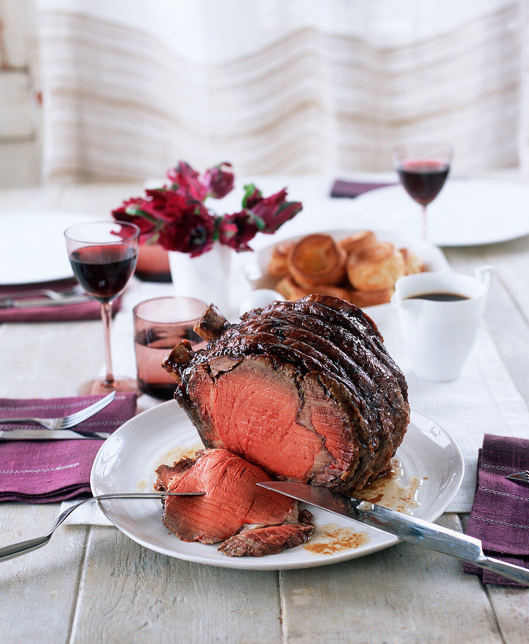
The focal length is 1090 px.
The estimated depth of the white gravy boat at (440, 320) from the camera is 104 cm.
The distance between the lens and the white vase at (204, 276) is 121 cm.
The roast beef joint at (291, 397) is at a depth of 84 cm.
The camera's distance to the wine glass at (104, 280) comes out to 104 cm.
Relative to the camera, the spot at pixel (356, 349) sits at a depth of 88 cm.
In this image, the depth of the rare pink meat at (228, 504) is roughly 82 cm.
